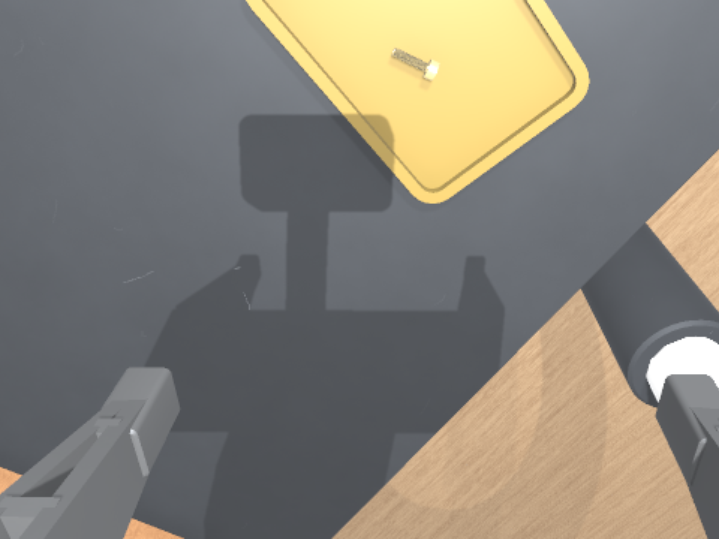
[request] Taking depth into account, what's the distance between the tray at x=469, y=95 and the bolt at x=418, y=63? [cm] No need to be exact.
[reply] 4
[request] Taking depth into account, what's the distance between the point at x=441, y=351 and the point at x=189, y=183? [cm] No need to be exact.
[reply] 23
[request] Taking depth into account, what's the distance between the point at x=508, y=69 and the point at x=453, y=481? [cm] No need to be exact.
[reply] 168
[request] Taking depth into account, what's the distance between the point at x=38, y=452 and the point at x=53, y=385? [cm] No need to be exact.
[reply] 9
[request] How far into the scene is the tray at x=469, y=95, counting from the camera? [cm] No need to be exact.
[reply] 38
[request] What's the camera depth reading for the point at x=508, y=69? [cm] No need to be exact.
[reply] 37
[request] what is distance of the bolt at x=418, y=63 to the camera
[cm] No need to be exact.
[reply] 36
